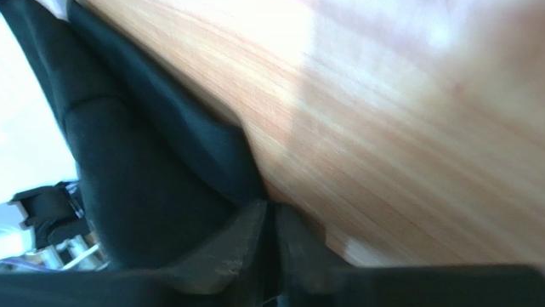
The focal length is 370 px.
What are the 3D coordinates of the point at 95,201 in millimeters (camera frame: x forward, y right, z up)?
(166, -80, -22)

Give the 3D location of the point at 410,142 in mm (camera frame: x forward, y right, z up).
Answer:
(82, 31, 2)

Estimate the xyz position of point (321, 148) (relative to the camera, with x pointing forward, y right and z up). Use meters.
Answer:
(0.110, 0.015, 0.001)

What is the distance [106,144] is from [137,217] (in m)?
0.042

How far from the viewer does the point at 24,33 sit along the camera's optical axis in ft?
0.762

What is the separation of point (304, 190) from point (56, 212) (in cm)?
49.9

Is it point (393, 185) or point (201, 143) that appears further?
point (201, 143)

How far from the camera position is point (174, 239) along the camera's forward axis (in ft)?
0.526

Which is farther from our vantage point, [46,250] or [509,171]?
[46,250]

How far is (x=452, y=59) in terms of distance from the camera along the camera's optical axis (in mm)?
64

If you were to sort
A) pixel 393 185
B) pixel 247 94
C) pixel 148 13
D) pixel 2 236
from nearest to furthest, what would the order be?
pixel 393 185
pixel 247 94
pixel 148 13
pixel 2 236

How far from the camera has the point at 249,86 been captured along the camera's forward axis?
122 millimetres

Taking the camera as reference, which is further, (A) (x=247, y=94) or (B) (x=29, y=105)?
(B) (x=29, y=105)

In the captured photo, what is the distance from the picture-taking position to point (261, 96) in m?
0.120

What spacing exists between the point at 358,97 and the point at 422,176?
0.024m

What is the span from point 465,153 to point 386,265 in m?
0.060

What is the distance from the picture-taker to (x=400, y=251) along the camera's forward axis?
0.108 metres

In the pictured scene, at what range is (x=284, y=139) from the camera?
12.4 cm

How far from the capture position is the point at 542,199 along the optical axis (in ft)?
0.214

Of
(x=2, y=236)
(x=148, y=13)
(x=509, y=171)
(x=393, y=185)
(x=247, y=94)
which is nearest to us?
(x=509, y=171)

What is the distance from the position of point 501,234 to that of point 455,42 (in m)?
0.042

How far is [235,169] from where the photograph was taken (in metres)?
0.154

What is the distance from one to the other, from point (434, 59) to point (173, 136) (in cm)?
13.7
